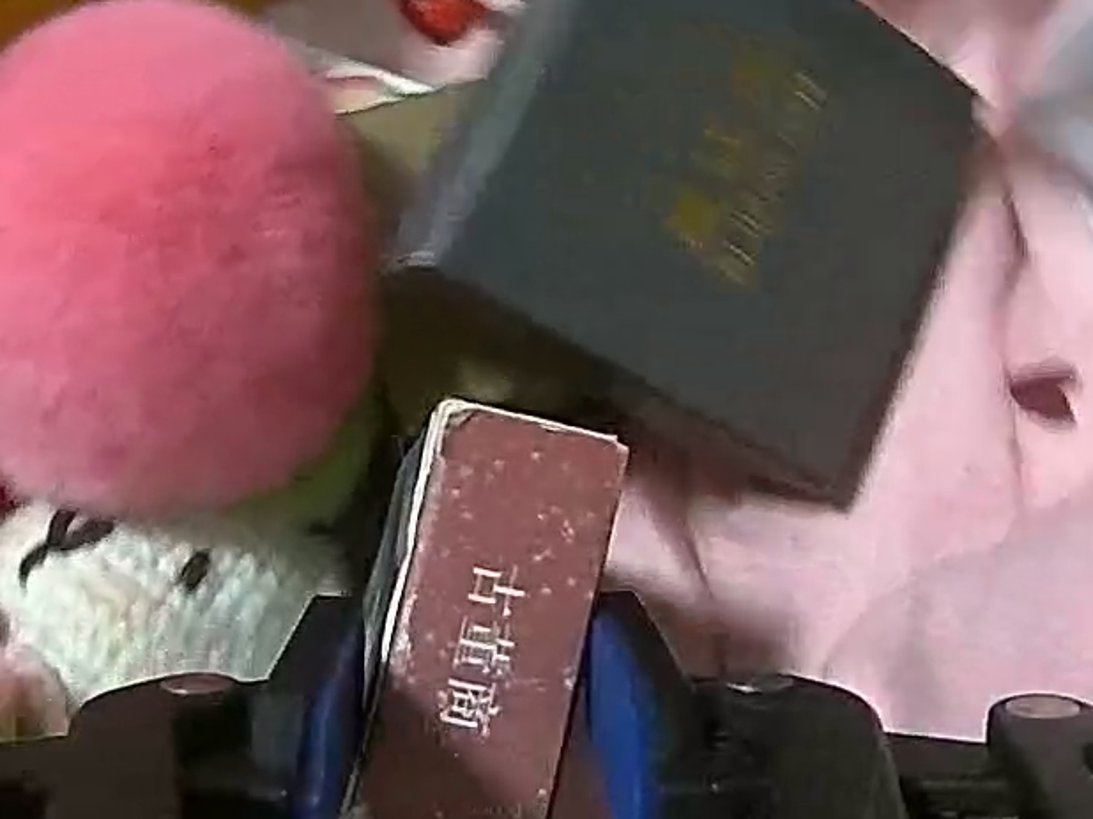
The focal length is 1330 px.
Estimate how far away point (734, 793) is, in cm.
9.8
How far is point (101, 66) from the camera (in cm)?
19.2
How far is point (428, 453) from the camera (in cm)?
15.3
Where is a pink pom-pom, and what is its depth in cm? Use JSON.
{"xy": [137, 278], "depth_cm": 18.3}
